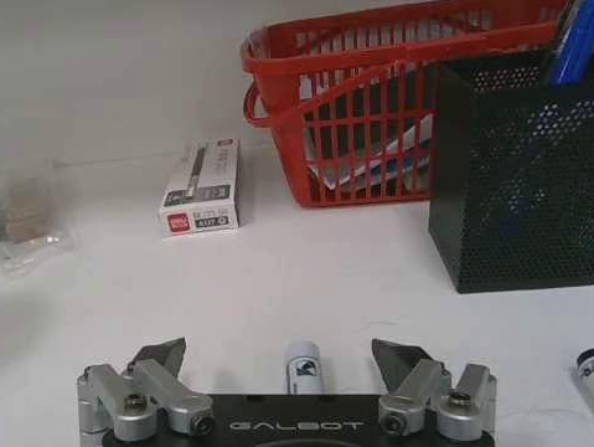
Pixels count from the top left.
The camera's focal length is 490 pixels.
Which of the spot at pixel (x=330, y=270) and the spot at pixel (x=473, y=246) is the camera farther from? the spot at pixel (x=330, y=270)
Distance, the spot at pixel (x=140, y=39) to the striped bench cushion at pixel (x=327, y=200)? can't see any striped bench cushion
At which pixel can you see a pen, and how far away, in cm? (x=301, y=371), 21.1 centimeters
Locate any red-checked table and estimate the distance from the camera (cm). not in frame
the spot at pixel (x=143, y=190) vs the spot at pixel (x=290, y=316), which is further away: the spot at pixel (x=143, y=190)
